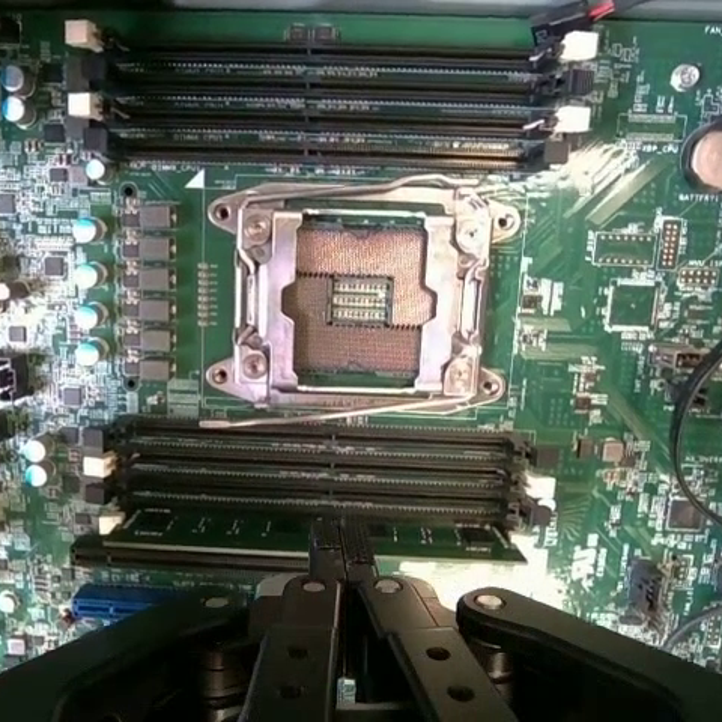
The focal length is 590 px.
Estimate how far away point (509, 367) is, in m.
0.203
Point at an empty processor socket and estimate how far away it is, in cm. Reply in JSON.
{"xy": [357, 301], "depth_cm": 20.0}
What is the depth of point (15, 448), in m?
0.217
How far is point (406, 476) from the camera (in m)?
0.209
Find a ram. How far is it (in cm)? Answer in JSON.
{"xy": [220, 528], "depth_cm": 19.9}
